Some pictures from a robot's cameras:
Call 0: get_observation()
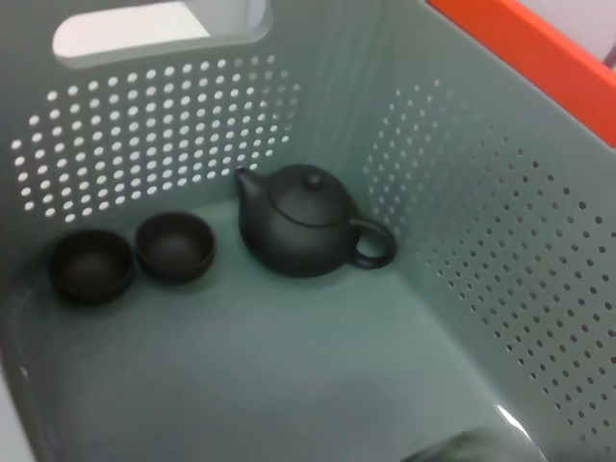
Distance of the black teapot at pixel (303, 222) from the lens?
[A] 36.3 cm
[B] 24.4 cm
[A] 36.3 cm
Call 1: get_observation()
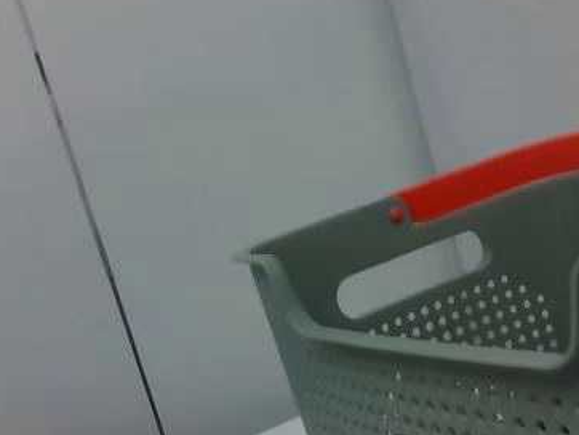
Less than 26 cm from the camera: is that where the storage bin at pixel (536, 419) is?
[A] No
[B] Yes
[A] No
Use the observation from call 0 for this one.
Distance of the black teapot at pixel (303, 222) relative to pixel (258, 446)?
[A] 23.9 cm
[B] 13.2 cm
[B] 13.2 cm
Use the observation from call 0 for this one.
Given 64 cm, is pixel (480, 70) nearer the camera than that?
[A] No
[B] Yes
[B] Yes
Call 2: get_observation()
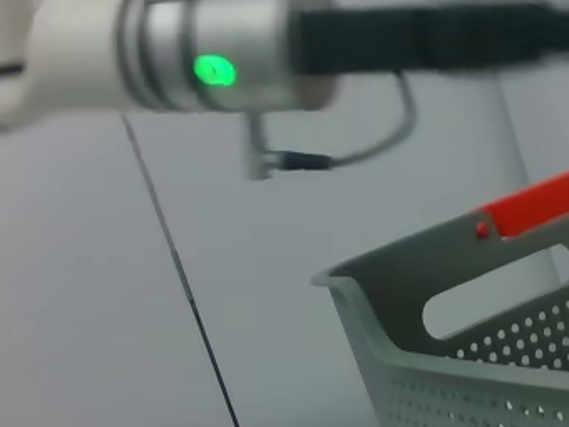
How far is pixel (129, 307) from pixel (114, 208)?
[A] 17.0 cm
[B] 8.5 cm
[B] 8.5 cm
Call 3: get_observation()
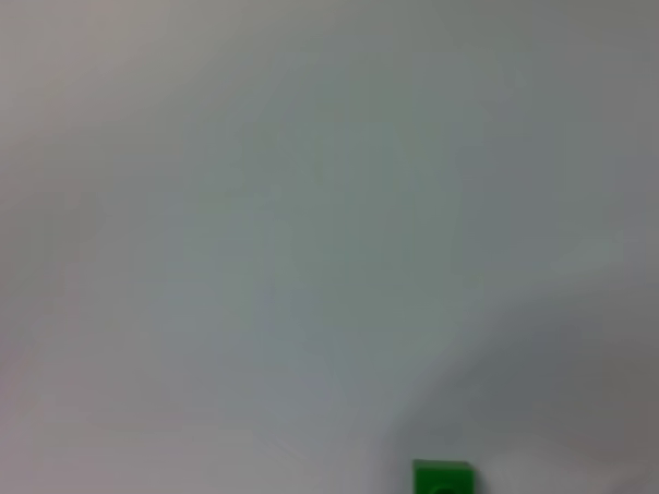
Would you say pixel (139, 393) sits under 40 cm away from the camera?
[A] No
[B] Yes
[B] Yes
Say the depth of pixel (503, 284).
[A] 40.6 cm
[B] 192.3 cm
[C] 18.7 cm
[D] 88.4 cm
[C] 18.7 cm
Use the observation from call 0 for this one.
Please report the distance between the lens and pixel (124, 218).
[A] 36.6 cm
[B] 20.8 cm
[A] 36.6 cm
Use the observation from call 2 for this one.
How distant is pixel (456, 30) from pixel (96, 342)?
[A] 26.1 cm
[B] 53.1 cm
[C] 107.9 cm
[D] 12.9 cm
[B] 53.1 cm
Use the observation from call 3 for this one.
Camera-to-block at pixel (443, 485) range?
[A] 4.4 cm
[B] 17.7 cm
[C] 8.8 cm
[B] 17.7 cm
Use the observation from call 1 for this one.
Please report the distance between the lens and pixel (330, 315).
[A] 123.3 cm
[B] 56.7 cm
[B] 56.7 cm
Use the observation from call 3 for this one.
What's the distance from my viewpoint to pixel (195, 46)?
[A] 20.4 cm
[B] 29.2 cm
[A] 20.4 cm
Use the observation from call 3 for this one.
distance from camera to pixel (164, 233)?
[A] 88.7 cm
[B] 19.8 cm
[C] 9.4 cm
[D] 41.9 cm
[B] 19.8 cm
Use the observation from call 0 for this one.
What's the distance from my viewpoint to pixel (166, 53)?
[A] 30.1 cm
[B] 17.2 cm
[A] 30.1 cm
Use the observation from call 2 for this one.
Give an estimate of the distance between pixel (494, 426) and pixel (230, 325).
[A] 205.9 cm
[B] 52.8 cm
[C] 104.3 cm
[B] 52.8 cm
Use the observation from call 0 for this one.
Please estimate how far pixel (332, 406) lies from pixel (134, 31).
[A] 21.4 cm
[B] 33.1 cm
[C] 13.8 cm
[B] 33.1 cm
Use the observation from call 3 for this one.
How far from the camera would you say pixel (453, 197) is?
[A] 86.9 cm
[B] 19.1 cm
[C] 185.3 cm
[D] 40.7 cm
[B] 19.1 cm
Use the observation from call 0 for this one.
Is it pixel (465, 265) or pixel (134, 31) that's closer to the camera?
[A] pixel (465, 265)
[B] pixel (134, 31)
[A] pixel (465, 265)
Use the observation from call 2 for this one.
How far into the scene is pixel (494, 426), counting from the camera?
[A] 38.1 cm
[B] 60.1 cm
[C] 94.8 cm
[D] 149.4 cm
[A] 38.1 cm
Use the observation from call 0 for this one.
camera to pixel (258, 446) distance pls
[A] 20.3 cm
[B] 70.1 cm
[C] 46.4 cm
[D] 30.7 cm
[D] 30.7 cm
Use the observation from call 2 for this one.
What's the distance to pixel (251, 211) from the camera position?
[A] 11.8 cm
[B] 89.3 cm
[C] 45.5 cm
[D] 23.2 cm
[B] 89.3 cm
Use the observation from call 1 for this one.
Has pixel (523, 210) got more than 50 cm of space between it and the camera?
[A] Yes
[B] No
[A] Yes
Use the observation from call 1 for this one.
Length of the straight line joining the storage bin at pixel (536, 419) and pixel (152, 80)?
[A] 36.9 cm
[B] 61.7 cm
[B] 61.7 cm
